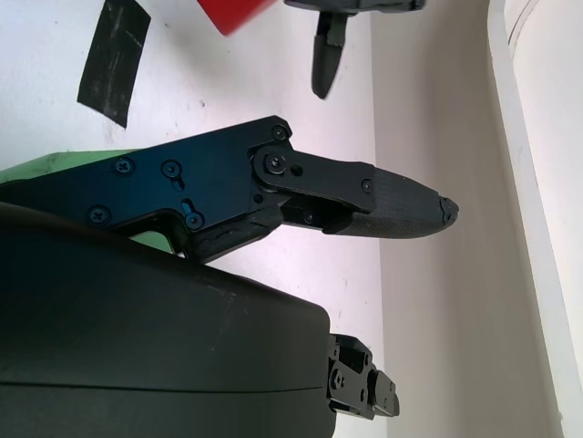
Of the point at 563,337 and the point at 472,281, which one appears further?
the point at 472,281

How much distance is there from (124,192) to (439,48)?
986mm

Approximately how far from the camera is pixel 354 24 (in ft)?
2.465

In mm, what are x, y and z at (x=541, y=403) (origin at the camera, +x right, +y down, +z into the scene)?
(393, 298, 575)

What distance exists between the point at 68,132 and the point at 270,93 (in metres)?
0.233

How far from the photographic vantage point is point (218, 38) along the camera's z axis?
0.993ft

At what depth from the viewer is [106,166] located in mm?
71

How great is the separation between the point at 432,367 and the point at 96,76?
665 mm

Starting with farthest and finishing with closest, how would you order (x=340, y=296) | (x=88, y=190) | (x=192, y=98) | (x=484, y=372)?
(x=484, y=372)
(x=340, y=296)
(x=192, y=98)
(x=88, y=190)

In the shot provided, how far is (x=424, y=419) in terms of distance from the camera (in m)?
0.630

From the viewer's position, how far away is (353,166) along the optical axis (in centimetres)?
9.5

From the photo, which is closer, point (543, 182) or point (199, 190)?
point (199, 190)

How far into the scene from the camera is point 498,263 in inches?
26.26

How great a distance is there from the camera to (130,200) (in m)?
0.072

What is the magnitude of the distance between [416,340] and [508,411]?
0.578 ft

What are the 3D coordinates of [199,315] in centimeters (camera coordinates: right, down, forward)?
(-1.8, 1.7, 6.5)

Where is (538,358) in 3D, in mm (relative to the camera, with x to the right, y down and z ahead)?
(396, 228, 586)

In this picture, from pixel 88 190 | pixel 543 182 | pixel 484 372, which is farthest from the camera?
pixel 543 182

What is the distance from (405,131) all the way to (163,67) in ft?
2.223

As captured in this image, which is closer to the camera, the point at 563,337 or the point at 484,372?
the point at 563,337

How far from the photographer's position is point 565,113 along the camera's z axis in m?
0.780

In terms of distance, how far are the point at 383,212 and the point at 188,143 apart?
53mm

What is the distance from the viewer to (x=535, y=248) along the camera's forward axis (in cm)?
60.7
